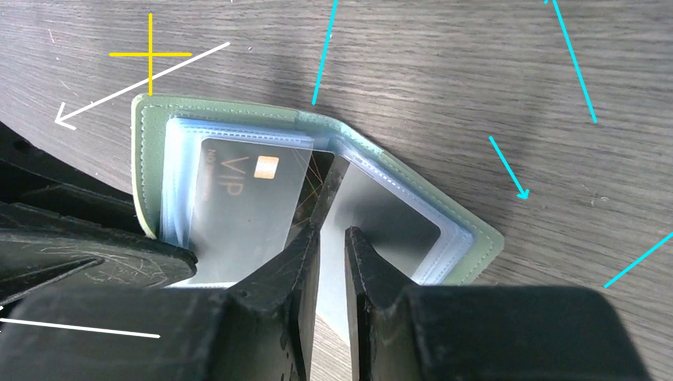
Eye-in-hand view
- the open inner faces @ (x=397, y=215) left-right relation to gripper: right
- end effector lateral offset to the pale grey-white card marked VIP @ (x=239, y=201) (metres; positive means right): -0.037
